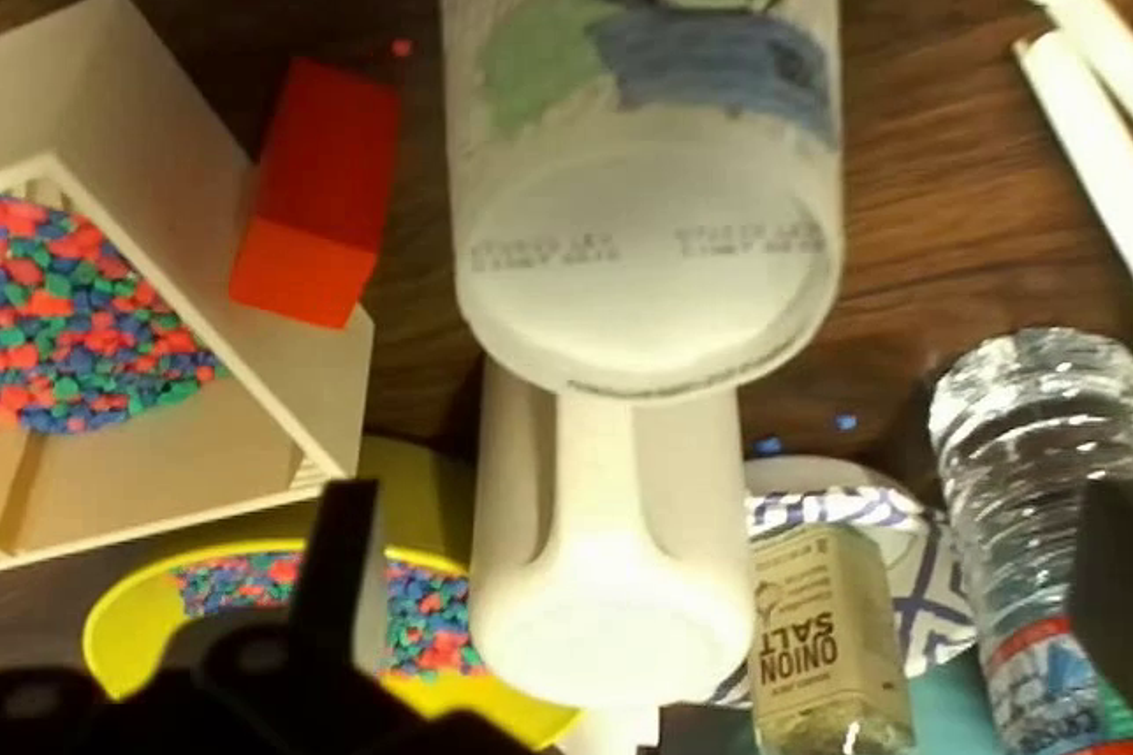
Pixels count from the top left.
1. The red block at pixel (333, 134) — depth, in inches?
About 12.2 in from the camera.
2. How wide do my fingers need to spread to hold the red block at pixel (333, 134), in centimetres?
It measures about 3.0 cm.
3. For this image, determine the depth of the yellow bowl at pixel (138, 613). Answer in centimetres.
Roughly 43.6 cm from the viewpoint.
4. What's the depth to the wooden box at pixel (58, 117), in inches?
11.0 in, roughly.
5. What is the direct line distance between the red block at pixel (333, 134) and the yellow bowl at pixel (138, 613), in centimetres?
Approximately 20.5 cm.
